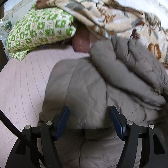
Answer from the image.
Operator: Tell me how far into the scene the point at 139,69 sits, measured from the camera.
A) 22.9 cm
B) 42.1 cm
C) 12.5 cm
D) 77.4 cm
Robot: C) 12.5 cm
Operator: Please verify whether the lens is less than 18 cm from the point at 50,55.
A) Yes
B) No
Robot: B) No
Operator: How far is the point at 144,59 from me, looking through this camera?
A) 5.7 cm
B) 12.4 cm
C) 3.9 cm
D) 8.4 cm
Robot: B) 12.4 cm
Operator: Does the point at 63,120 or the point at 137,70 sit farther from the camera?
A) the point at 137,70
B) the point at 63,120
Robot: A) the point at 137,70
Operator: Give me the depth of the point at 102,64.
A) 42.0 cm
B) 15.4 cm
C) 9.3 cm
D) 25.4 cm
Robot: B) 15.4 cm
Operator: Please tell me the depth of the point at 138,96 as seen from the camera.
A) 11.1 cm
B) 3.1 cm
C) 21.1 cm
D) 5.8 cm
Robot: A) 11.1 cm
